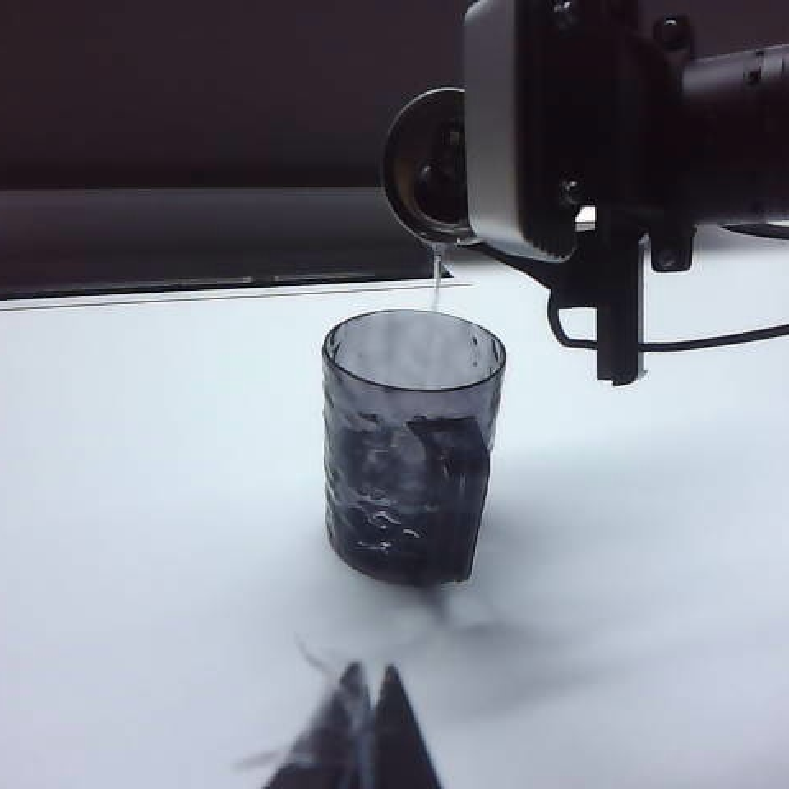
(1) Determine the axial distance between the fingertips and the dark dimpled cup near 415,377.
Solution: 0.249 m
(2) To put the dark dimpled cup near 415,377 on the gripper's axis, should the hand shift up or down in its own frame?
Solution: down
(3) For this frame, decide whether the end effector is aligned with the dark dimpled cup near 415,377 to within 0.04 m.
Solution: no
